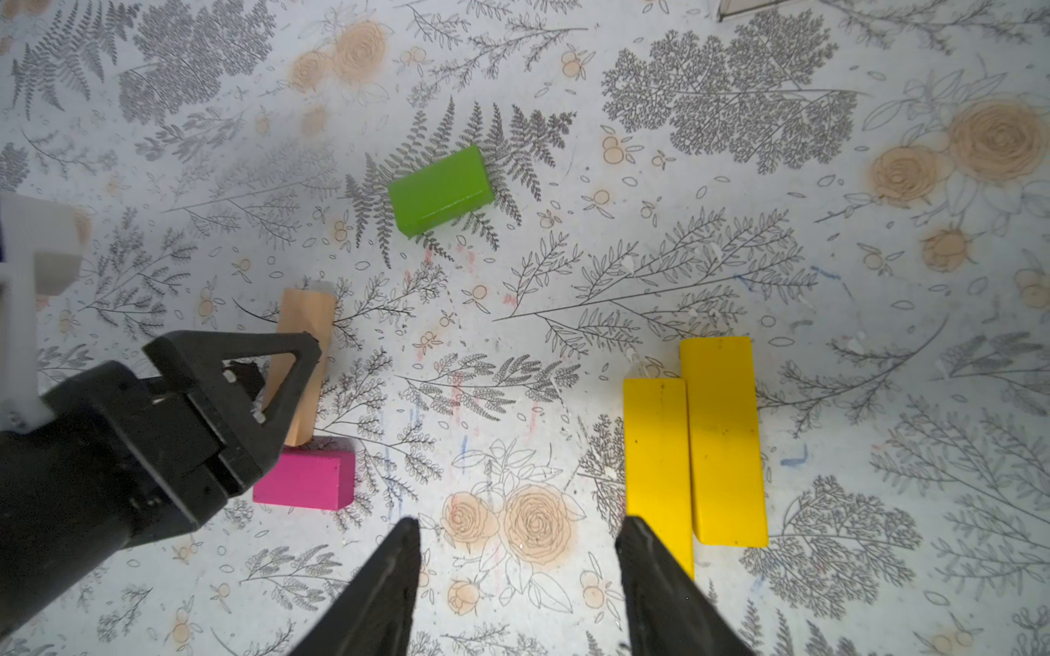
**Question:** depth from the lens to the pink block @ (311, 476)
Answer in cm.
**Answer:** Relative to the camera, the pink block @ (311, 476) sits at a depth of 22 centimetres.

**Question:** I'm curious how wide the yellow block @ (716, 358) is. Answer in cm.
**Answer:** Side to side, the width of the yellow block @ (716, 358) is about 3 centimetres.

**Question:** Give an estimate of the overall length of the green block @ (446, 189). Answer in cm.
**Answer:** The longest visible dimension of the green block @ (446, 189) is 6 centimetres.

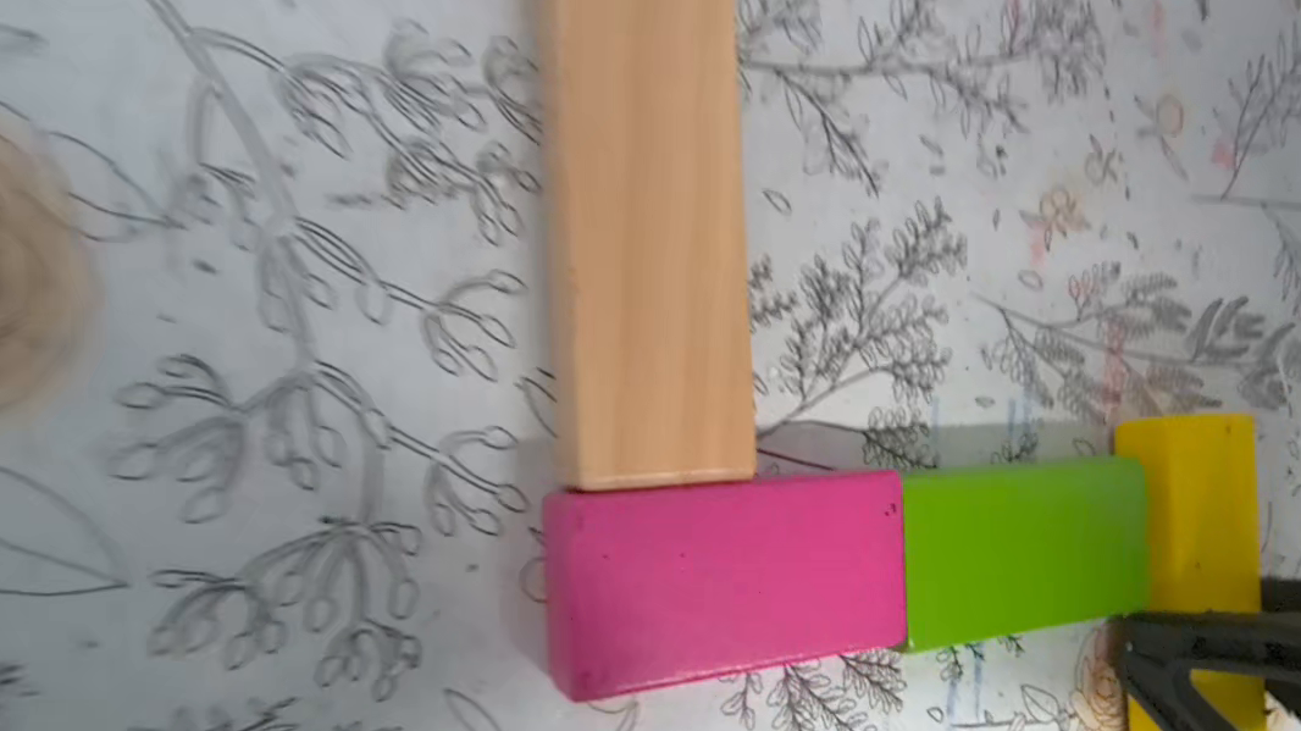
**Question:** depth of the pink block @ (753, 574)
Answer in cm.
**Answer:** Relative to the camera, the pink block @ (753, 574) sits at a depth of 13 centimetres.

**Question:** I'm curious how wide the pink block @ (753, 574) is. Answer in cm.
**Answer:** Side to side, the width of the pink block @ (753, 574) is about 3 centimetres.

